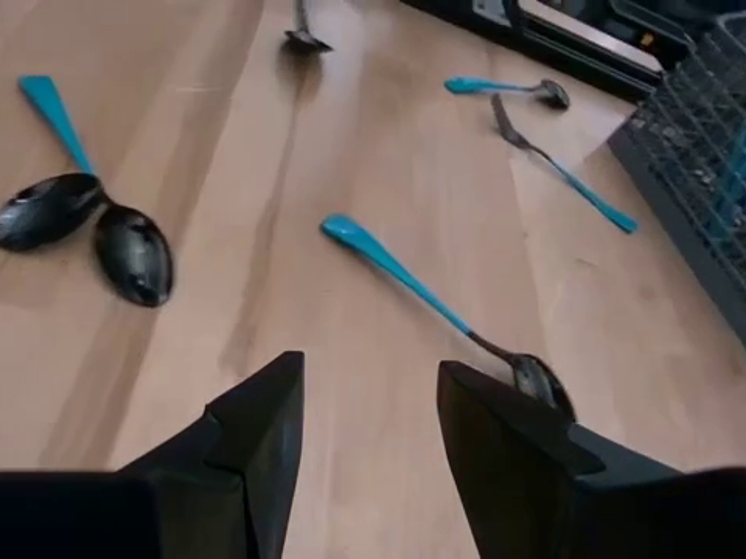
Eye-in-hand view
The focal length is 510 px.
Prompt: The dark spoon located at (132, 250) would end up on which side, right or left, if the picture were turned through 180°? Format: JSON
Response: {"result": "right"}

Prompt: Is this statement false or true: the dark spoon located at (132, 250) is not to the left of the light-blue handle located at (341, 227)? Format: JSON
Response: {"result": "false"}

